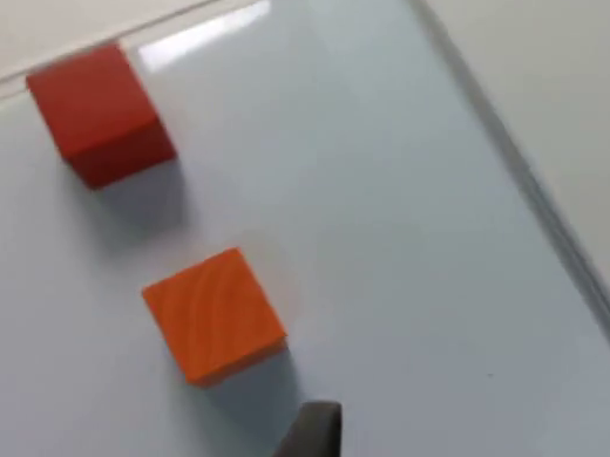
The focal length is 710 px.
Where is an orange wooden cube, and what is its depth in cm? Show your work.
Pixel: (217, 321)
Edges: (190, 267), (241, 368)
Size in pixels = sqrt((241 - 190)**2 + (368 - 267)**2) = 113 px
True size ~ 5.3 cm
Depth = focal length * true size / size in pixels = 710 * 5.3 / 113 = 33.3 cm
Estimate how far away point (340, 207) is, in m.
0.400
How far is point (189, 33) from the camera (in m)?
0.416
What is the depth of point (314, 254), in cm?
39.2
